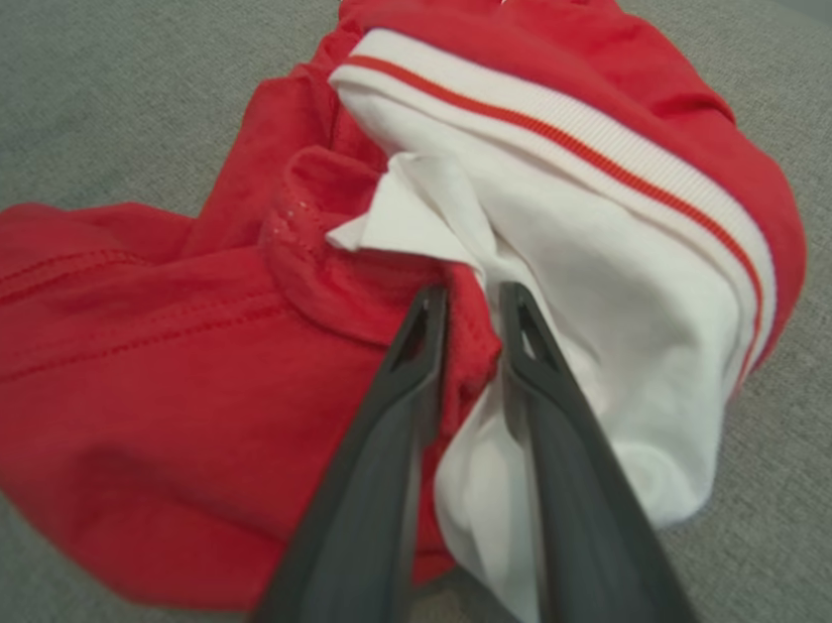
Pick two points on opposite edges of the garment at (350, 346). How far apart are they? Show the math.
True size ≈ 20.5 cm
Opposite edges: (90, 569), (686, 61)
Size in pixels = √((686 − 90)² + (569 − 61)²) = 783 px
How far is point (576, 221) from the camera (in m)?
0.088
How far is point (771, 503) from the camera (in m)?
0.119
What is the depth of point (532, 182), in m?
0.094
